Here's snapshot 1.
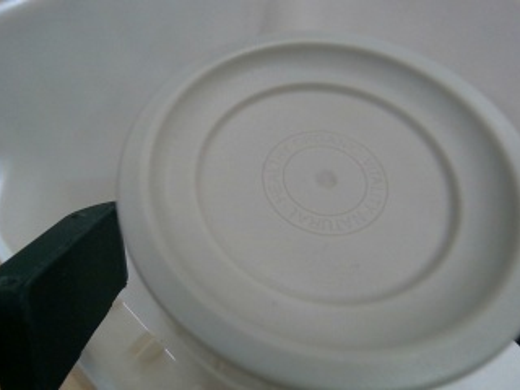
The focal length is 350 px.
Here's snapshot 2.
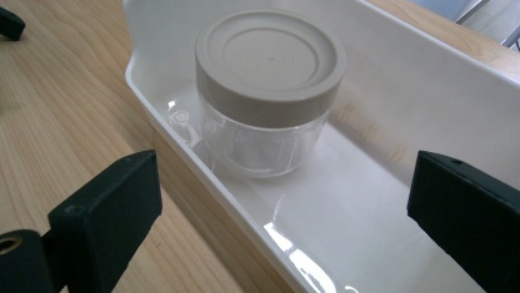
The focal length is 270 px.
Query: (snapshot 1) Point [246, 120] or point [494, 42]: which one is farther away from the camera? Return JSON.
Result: {"answer": "point [494, 42]"}
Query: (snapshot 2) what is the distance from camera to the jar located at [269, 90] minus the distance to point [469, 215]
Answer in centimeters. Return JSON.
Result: {"answer_cm": 5.5}
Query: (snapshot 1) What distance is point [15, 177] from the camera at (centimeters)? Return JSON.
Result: {"answer_cm": 10.9}
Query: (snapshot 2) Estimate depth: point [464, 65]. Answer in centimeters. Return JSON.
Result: {"answer_cm": 15.2}
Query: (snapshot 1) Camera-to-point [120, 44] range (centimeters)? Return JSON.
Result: {"answer_cm": 11.7}
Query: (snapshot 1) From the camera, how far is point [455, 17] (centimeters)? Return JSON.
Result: {"answer_cm": 11.1}
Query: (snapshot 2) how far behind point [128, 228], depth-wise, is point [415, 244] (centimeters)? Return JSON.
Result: {"answer_cm": 10.7}
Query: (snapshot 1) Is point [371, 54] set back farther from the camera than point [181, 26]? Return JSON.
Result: {"answer": false}
